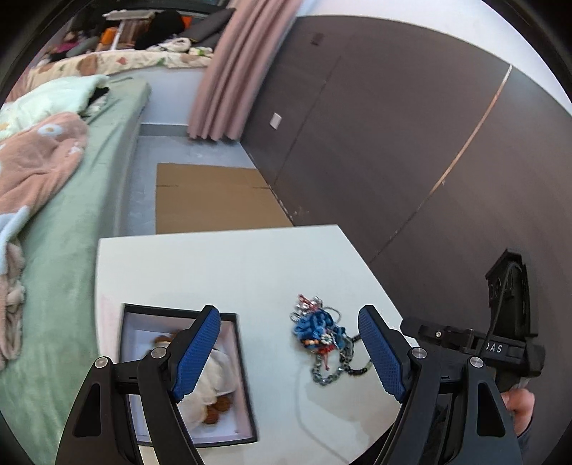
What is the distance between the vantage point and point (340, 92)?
0.80 m

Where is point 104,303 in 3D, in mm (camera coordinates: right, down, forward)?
(-202, 61, 175)

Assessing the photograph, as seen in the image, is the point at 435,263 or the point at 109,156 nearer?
the point at 109,156

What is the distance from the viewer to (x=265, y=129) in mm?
1322

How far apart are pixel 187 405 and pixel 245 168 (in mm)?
1443

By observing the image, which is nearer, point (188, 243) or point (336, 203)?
point (188, 243)

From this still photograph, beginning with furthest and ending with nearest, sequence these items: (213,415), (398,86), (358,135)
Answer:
(358,135), (398,86), (213,415)

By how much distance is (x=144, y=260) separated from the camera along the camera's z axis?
0.23 meters

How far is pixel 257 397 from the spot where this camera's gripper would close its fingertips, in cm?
13.6

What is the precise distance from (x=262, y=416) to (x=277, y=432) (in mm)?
25

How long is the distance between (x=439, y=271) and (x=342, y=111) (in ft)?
2.48

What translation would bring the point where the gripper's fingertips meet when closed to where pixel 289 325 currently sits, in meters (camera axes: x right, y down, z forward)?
(0.003, 0.062, 0.137)

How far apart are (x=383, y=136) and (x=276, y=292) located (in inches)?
28.36

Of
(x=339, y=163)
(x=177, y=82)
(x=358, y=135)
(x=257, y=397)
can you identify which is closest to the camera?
(x=257, y=397)

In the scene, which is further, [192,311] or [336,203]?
[336,203]

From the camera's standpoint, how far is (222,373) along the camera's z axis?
0.17m

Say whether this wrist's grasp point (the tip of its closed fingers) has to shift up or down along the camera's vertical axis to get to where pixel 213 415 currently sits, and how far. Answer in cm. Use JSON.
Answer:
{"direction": "down", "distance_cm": 11.2}

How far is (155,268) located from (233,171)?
1.20 m

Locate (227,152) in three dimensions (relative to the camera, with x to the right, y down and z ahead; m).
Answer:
(-0.441, -0.698, 1.456)

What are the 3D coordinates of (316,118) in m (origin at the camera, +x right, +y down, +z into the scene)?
(0.140, -0.640, 0.949)

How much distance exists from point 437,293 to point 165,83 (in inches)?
73.03

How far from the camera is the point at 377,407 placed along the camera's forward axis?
8.61 inches

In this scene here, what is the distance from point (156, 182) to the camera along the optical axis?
96.6 cm

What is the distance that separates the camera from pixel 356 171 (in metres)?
0.81

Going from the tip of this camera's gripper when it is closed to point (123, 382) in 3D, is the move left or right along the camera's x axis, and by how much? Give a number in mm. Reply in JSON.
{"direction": "left", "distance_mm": 61}

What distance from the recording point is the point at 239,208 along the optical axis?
1.09 metres

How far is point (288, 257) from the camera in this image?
0.35 m
